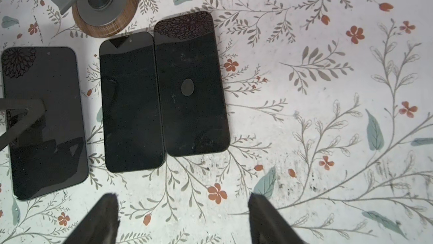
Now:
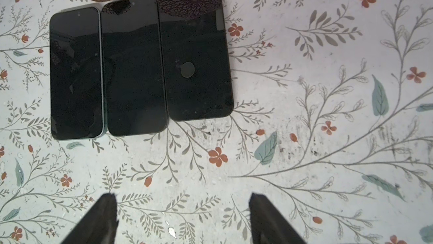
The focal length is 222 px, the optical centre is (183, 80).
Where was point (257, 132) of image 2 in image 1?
[256, 167]
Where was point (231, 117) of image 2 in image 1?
[229, 152]
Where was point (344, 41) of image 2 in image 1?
[336, 76]
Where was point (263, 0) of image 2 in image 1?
[257, 37]
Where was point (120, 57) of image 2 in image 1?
[119, 93]
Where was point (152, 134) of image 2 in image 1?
[151, 170]
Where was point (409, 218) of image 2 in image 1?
out of view
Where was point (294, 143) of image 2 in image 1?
[292, 179]
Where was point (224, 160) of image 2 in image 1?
[224, 197]
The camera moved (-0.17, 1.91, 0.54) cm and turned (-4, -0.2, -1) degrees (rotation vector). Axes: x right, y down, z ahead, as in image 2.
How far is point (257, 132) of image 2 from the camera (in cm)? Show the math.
In image 1: (256, 167)
Lens distortion: small, but non-square pixels can throw off triangulation
Depth ≈ 22.3 cm
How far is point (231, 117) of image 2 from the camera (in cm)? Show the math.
In image 1: (229, 152)
Lens distortion: small, but non-square pixels can throw off triangulation
Depth ≈ 23.0 cm
